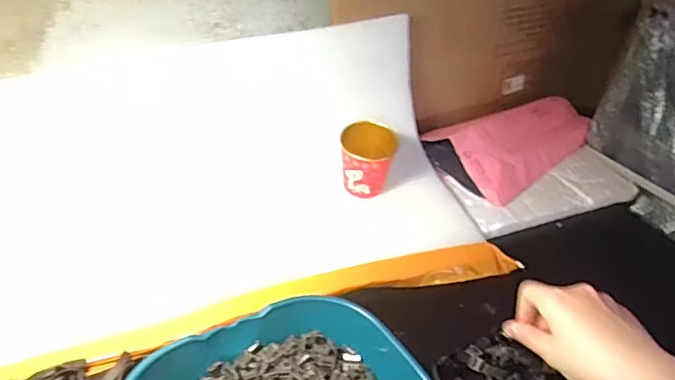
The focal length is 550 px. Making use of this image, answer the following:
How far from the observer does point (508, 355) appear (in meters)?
0.513

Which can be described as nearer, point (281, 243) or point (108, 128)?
point (108, 128)

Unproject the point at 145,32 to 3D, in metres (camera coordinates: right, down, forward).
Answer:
(-0.211, -0.173, 0.611)

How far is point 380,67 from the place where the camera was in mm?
692

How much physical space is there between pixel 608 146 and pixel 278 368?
617 millimetres

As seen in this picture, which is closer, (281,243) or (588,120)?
(281,243)

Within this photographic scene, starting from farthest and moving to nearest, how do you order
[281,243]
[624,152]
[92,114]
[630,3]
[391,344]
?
[630,3], [624,152], [281,243], [92,114], [391,344]

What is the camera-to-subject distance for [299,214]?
2.303 feet

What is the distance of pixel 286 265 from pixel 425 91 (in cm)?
32.5

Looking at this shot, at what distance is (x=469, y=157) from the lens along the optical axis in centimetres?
71.2

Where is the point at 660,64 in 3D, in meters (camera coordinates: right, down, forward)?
(0.429, -0.166, 0.736)

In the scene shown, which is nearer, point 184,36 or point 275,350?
point 275,350

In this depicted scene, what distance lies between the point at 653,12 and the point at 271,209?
57.2 cm

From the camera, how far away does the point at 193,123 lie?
2.194ft

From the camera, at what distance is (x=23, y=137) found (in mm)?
596

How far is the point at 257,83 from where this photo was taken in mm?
670

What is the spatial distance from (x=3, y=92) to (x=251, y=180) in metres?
0.282

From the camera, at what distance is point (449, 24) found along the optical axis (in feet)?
2.539

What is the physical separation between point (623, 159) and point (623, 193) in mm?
53

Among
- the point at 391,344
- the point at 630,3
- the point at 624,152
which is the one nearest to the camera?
the point at 391,344

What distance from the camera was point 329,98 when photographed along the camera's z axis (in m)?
0.683

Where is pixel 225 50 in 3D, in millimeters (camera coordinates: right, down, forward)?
(-131, -164, 651)

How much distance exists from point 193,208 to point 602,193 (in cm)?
53.1
